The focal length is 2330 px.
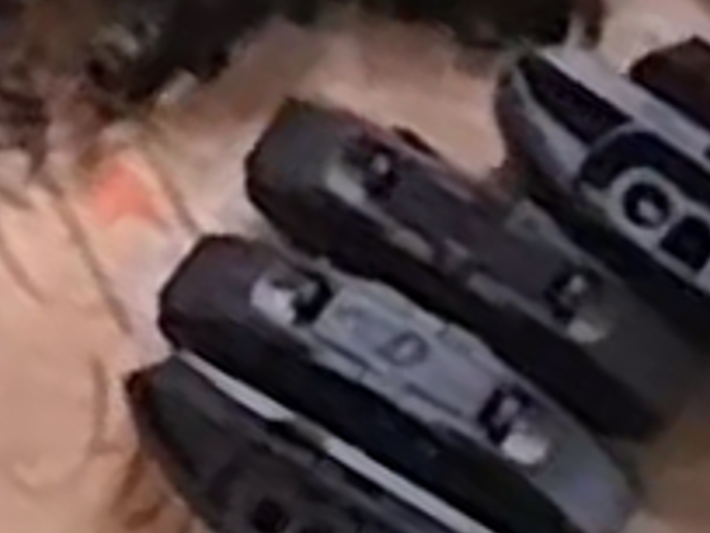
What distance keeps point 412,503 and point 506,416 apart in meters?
0.018

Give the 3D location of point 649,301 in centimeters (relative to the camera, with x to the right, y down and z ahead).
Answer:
(4.1, 0.5, 32.7)

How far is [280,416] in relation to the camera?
0.321 metres

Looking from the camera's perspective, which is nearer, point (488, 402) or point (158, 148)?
point (488, 402)

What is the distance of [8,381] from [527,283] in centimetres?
7.8

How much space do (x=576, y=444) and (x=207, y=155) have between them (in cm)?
7.3

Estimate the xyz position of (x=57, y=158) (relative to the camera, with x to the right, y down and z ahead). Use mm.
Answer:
(-44, -16, 355)

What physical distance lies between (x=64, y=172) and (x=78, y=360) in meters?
0.029

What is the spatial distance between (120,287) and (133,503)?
33 mm

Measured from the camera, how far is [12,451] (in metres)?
0.341

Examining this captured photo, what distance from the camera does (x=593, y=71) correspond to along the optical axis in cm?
33.0

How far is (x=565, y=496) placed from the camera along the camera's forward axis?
0.329 metres

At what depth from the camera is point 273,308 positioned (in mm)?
327

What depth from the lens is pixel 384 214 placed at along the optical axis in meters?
0.326

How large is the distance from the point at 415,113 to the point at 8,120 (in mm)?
61

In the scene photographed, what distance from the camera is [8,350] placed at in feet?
1.140

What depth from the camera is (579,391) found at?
1.081 ft

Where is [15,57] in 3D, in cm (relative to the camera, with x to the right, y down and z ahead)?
(-5.1, -3.2, 35.8)

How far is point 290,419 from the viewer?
32.0 centimetres
